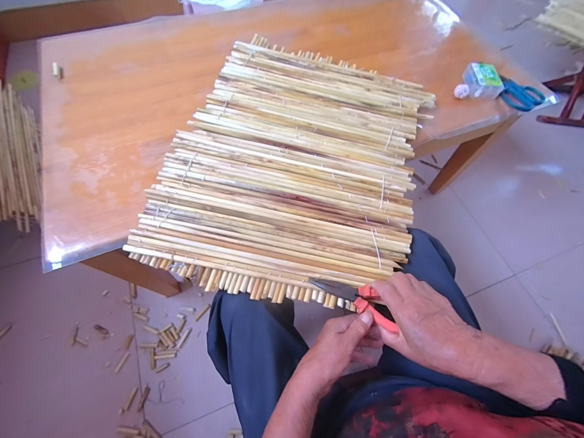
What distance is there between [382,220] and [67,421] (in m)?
0.897

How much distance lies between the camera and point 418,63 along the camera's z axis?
2.065 feet

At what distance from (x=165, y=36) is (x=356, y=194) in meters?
0.581

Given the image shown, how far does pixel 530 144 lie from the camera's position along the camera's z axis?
1070mm

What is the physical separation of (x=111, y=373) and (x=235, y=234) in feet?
2.036

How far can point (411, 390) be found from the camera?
326mm

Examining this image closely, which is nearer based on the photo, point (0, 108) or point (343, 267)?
point (343, 267)

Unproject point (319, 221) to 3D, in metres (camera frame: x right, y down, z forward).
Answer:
(0.044, 0.005, 0.414)

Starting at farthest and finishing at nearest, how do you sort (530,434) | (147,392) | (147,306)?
1. (147,306)
2. (147,392)
3. (530,434)

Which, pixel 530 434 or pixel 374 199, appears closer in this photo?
pixel 530 434

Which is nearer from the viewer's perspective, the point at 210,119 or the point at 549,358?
the point at 549,358

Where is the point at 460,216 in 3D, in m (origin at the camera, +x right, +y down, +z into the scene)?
(0.609, -0.010, 0.925)

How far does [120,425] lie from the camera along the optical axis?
0.643 meters

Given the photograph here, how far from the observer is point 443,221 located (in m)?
0.941

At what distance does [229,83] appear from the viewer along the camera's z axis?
0.516 m

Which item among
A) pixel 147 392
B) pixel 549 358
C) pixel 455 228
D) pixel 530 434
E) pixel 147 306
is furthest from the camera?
pixel 455 228

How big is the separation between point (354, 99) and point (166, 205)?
16.32 inches

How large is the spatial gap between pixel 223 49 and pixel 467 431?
77.0cm

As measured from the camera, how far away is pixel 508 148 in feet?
3.365

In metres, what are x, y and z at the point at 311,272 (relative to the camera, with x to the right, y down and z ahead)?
(0.030, 0.080, 0.381)

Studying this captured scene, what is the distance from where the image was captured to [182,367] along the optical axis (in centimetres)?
70.4

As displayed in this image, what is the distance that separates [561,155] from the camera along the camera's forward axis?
3.331 feet

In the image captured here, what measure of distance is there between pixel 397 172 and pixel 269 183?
0.231 meters
